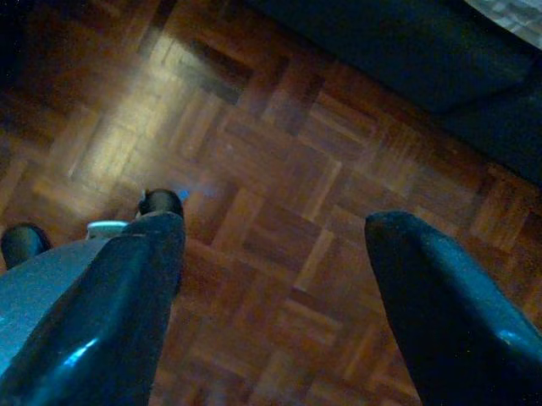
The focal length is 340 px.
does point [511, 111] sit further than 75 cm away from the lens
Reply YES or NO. NO.
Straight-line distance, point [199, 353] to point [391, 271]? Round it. Approx. 67 cm.
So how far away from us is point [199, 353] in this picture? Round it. Approx. 66 cm.
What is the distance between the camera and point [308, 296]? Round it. Approx. 68 cm.
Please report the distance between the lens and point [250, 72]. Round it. Approx. 63 cm.
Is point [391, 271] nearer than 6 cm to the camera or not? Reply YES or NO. NO.
